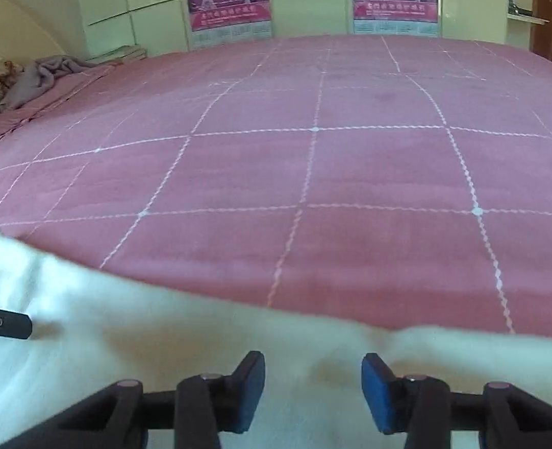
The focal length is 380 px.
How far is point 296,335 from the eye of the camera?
18.0 cm

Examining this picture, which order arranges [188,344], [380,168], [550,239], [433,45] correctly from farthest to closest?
[433,45] > [380,168] > [550,239] > [188,344]

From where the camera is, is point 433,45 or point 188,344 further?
point 433,45

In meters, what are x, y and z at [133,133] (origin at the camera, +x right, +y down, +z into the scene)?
(-0.191, -0.125, 0.478)

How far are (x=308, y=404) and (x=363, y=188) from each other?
187 mm

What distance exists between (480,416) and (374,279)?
13.8cm

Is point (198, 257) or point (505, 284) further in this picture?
point (198, 257)

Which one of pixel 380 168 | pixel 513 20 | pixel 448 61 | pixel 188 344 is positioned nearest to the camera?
pixel 188 344

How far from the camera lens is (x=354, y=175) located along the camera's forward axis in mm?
311

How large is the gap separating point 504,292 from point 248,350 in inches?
5.79

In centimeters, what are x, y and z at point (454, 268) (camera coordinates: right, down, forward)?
(10.7, 2.5, 21.1)

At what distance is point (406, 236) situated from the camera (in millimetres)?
242

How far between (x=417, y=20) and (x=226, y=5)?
853mm

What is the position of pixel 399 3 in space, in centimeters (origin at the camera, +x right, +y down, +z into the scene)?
(51.0, -100.1, 142.8)

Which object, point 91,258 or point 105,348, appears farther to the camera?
point 91,258

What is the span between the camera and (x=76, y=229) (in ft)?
1.04

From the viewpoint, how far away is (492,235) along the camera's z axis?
231 millimetres

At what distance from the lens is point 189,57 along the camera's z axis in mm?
1033

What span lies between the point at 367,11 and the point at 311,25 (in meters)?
0.25

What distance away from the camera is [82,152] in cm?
46.6

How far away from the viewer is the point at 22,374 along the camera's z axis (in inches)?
7.00

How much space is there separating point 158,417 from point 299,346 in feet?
0.33

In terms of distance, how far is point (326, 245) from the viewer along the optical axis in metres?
0.24
